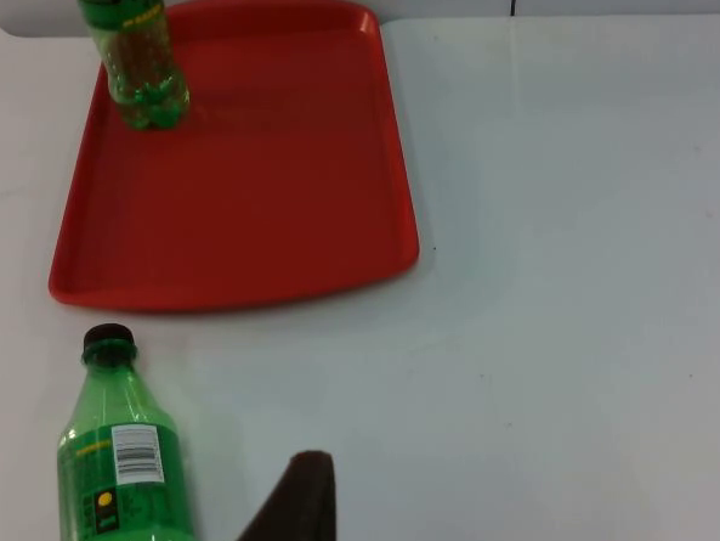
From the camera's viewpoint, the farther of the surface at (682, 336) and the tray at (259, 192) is the tray at (259, 192).
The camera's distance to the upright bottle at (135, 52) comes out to 59.5 cm.
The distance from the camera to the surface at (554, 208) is 55.5 cm.
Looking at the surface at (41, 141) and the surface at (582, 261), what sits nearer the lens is the surface at (582, 261).
